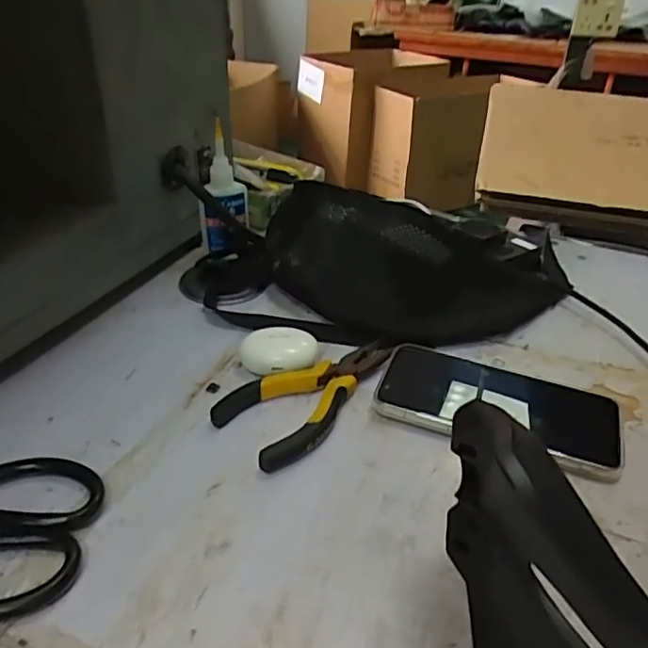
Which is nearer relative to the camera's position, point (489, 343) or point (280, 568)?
point (280, 568)

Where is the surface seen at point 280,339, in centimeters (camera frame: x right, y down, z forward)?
(-3.3, 1.2, 44.1)

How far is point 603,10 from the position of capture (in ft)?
3.915

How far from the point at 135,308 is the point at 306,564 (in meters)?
0.302

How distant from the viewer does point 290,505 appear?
34.4cm

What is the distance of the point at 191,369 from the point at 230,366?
2.9 cm

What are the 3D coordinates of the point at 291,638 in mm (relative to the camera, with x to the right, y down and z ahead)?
(-16, 151, 280)

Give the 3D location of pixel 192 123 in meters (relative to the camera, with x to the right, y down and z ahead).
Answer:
(-0.126, -0.191, 0.556)

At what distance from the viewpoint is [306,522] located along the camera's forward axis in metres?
0.335

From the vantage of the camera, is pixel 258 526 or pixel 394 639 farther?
pixel 258 526

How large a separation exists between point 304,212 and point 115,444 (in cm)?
27.4

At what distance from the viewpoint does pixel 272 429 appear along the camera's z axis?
0.403 m

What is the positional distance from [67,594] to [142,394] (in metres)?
0.158

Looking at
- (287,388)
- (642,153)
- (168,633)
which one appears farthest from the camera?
(642,153)

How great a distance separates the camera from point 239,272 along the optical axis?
0.556 m

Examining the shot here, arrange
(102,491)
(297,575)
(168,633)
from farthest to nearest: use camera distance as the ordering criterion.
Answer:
(102,491) → (297,575) → (168,633)

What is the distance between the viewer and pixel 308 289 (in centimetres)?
50.8

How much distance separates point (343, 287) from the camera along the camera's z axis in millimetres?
506

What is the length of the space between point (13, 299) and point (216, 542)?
0.258m

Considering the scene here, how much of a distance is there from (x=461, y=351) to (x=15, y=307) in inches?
13.76

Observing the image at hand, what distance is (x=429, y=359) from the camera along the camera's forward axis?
0.448 metres

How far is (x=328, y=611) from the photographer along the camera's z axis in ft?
0.955

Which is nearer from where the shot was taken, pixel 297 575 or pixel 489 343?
pixel 297 575
